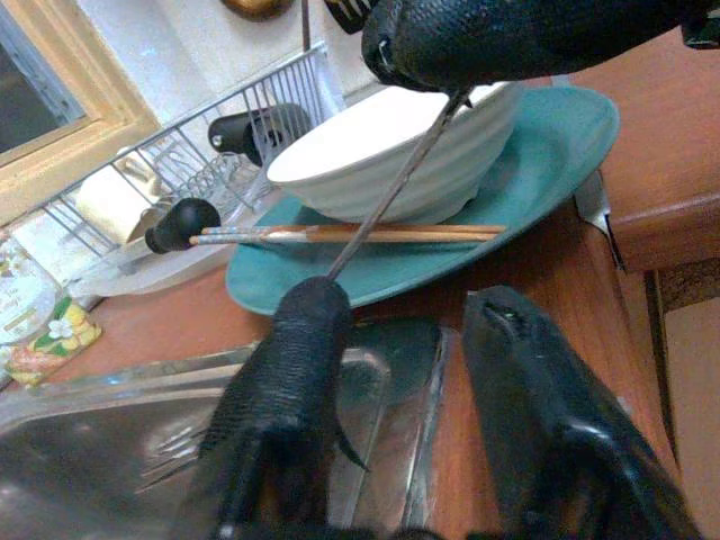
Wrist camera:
### Depth comparison between the point at [369, 480] and the point at [505, 343]: which is farther?
The point at [369, 480].

### The point at [63, 88] is further than the point at [153, 231] by how much?
Approx. 230 mm.

### How big is the depth gap between the point at [470, 135] and the point at [385, 474]?
Approx. 59 mm.

### Give me the depth of the point at [613, 381].
Approx. 145 mm.

